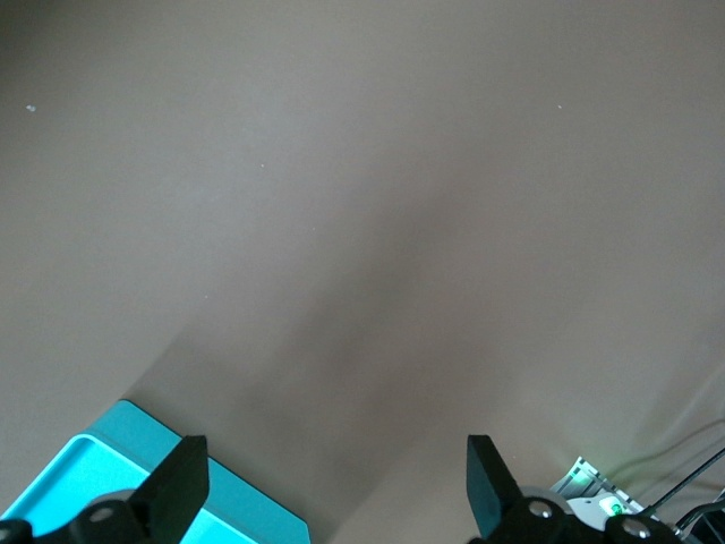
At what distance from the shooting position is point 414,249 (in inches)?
21.65

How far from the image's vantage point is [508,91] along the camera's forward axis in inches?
20.98

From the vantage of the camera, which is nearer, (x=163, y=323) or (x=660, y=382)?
(x=163, y=323)

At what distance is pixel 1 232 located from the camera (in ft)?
1.546

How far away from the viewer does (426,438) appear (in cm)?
60.2

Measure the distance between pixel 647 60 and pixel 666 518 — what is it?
683mm

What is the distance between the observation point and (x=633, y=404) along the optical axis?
2.127 ft

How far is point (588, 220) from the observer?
58.1 centimetres

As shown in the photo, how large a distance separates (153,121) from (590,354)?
63.4cm

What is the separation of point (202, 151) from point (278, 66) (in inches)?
5.00

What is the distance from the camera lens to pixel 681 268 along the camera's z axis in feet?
2.029

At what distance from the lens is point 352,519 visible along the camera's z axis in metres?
0.609

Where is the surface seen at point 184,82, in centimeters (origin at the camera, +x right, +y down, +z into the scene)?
(-19.8, -21.2, 47.4)

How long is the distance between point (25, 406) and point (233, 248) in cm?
30.5

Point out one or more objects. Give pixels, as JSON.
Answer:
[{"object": "teal tray", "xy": [136, 476]}]

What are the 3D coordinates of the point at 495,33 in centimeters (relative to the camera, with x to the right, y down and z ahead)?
(15.4, -29.0, 51.8)

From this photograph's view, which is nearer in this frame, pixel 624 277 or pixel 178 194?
pixel 178 194

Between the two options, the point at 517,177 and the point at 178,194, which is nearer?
the point at 178,194
